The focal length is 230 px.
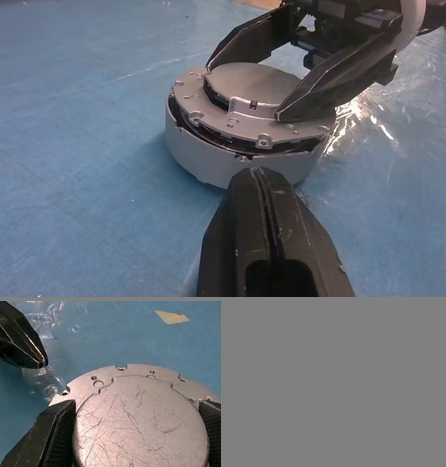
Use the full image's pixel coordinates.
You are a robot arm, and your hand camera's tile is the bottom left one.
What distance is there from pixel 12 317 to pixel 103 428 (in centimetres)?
9.6

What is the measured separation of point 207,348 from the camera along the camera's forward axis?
208 millimetres

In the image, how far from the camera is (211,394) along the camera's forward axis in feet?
0.352

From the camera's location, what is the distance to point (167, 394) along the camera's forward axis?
100 mm

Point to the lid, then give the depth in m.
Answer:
(140, 435), 0.086 m

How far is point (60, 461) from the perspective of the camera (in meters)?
0.074

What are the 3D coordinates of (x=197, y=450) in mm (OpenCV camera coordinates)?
(31, 24, 82)

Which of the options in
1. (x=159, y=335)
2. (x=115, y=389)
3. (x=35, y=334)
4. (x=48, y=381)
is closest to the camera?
(x=115, y=389)

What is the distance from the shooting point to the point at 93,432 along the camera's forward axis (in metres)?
0.088

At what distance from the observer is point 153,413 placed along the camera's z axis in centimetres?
9.3

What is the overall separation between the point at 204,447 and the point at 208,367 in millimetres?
123

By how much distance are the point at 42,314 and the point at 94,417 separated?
19.5 cm

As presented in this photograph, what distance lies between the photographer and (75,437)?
0.087 m

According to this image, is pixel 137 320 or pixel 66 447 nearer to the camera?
pixel 66 447

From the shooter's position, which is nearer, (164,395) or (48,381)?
(164,395)

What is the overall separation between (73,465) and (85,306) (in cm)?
21.6

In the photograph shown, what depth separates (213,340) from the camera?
0.216m

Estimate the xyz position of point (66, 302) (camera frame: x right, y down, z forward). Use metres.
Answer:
(-0.051, -0.093, 0.269)
